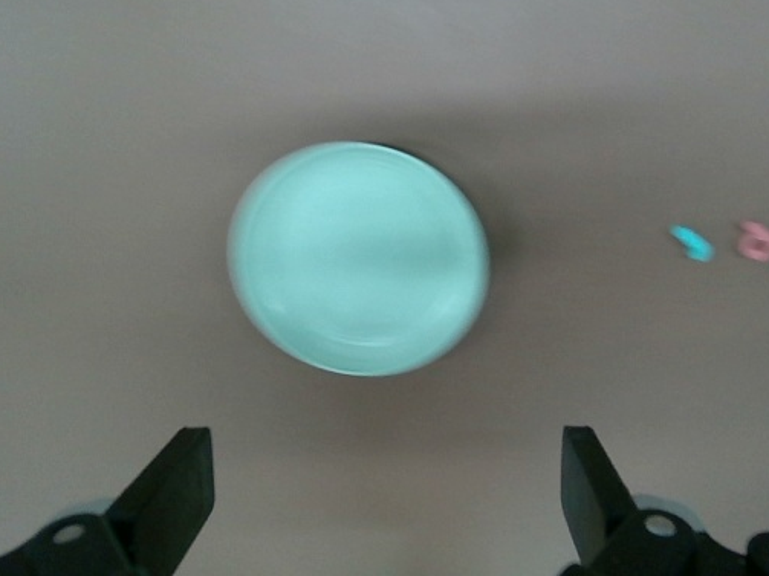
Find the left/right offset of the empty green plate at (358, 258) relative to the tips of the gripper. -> Left by 0.046 metres
